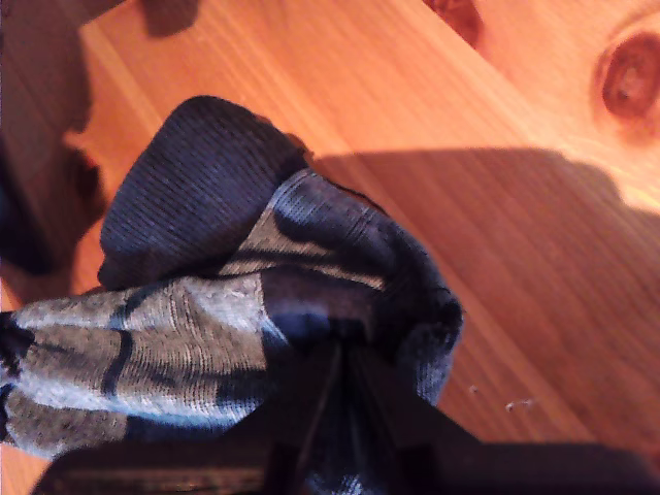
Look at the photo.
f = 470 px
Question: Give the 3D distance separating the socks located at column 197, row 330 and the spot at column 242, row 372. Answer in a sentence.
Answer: It comes to 2cm.

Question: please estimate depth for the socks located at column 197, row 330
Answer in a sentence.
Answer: I'd estimate 14cm.

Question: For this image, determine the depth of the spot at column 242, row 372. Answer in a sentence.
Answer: The camera is 13cm from the spot at column 242, row 372.

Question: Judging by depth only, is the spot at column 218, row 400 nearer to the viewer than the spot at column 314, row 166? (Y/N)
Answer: Y

